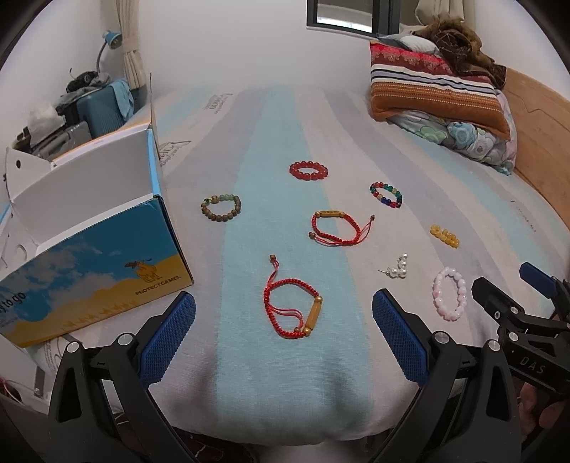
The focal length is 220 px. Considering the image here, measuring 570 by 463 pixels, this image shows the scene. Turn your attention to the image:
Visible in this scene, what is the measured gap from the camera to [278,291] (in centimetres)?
22.0

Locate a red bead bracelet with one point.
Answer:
[308,170]

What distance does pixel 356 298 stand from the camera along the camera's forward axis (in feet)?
0.705

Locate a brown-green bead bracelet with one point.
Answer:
(221, 207)

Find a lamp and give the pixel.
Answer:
(113, 40)

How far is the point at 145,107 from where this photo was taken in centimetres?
88.0

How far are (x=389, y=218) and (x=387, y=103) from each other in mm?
723

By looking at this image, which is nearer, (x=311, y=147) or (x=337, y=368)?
(x=337, y=368)

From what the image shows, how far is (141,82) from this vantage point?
32.06 inches

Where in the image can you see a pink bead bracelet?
(450, 293)

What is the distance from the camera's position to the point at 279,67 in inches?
37.28

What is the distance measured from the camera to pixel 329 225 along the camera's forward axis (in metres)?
0.289

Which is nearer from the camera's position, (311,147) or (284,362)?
(284,362)

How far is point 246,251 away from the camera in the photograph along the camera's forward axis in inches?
10.04

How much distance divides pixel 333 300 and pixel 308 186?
0.209 m

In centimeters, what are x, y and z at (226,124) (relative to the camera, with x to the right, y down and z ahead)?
(-19.0, -36.8, 65.1)

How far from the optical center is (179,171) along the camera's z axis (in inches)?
15.72

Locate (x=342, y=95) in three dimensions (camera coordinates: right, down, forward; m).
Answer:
(0.317, -0.740, 0.971)

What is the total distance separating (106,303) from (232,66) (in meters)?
1.253

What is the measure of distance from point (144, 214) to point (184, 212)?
0.556ft

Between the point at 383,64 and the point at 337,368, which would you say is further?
the point at 383,64

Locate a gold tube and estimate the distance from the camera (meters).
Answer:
[313,316], 0.198 meters
